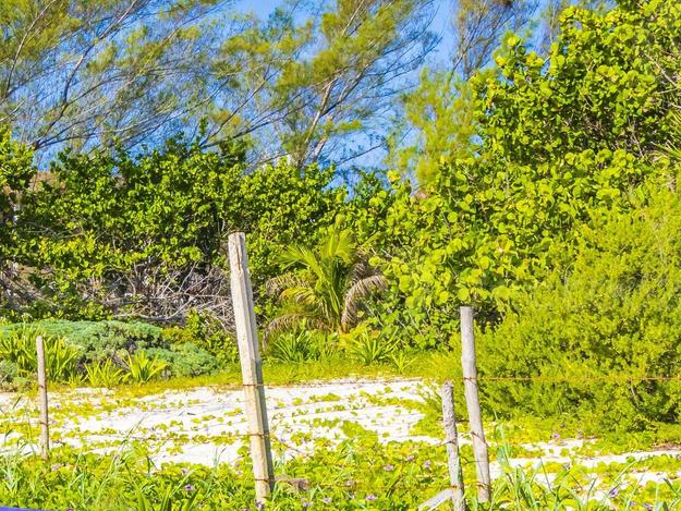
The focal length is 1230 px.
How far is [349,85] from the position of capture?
29193 mm

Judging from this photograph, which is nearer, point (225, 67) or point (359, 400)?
point (359, 400)

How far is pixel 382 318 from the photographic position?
61.4 feet

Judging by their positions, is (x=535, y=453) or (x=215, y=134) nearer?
(x=535, y=453)

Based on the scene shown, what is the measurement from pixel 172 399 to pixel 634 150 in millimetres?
6284

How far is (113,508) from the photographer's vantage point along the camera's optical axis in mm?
6278

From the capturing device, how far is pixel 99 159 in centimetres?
2182

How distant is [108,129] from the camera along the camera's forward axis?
2667 cm

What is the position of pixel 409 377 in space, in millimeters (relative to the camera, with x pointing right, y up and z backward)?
(856, -1551, -15769)

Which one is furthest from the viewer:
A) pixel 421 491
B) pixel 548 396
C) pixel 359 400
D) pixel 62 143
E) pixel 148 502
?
pixel 62 143

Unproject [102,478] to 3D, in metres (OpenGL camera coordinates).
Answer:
(-1.37, -1.30, -6.99)

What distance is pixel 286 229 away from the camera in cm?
2210

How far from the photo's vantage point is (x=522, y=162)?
1567cm

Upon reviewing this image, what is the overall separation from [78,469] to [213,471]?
1.03 m

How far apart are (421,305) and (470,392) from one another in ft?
32.6

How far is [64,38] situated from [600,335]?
59.0 feet

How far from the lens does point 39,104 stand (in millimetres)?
26160

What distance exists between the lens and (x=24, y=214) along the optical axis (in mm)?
21302

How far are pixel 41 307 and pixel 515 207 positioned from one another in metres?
9.73

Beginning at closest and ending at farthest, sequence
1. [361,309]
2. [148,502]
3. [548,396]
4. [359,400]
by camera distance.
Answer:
[148,502]
[548,396]
[359,400]
[361,309]

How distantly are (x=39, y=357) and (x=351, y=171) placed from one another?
2073cm

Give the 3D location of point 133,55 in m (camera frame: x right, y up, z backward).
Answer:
(-4.51, 4.37, -26.70)

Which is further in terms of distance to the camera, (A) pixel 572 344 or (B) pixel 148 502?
(A) pixel 572 344
